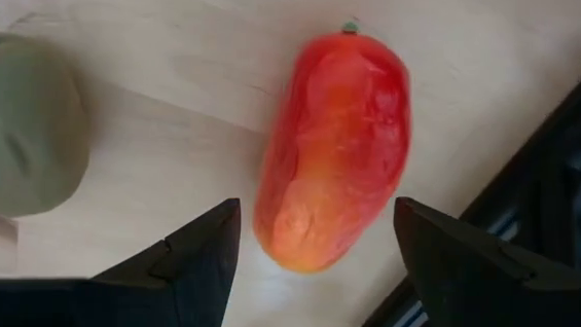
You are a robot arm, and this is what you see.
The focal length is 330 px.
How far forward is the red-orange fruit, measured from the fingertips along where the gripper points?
1.5 cm
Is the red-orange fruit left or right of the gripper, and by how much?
Right by 0.8 cm
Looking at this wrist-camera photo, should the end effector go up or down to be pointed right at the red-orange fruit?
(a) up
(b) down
a
